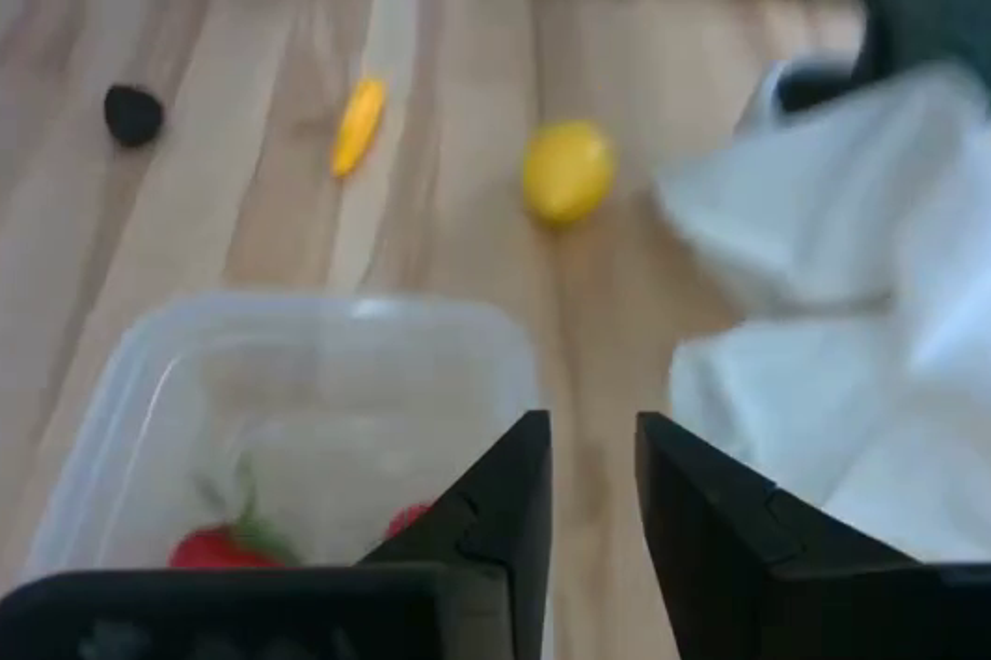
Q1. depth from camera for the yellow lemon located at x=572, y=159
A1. Roughly 0.264 m

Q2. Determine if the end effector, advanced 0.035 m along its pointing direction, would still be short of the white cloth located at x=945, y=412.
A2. Yes

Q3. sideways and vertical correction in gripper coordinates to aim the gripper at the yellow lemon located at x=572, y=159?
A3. 0.002 m left, 0.034 m up

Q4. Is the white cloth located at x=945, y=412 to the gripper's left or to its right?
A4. Right

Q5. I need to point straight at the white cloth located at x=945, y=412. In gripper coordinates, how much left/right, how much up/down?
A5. 0.123 m right, 0.041 m down

